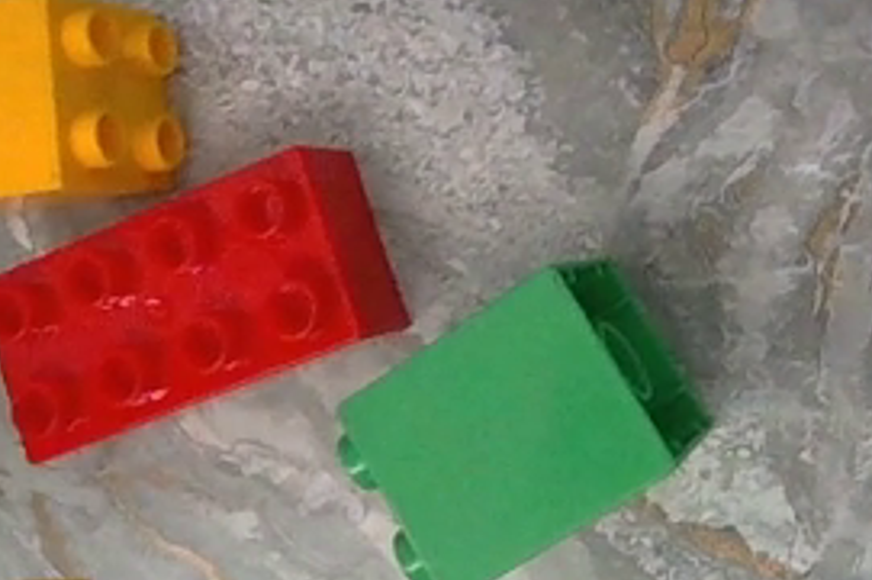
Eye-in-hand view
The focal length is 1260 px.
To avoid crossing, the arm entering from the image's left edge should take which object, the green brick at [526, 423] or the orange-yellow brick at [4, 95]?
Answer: the orange-yellow brick
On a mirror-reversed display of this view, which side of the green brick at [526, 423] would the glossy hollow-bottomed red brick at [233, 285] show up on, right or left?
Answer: right
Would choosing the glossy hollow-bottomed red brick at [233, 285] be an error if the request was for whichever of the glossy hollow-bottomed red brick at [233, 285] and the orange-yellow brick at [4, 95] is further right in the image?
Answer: no
